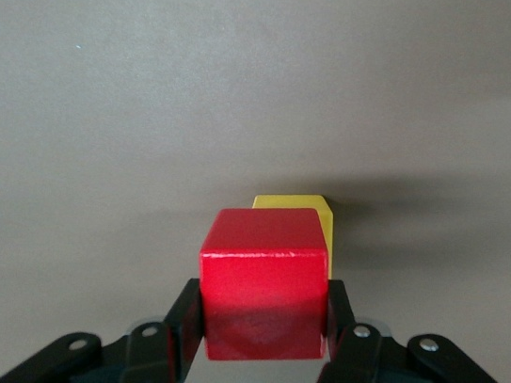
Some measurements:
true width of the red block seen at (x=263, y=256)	5.0 cm
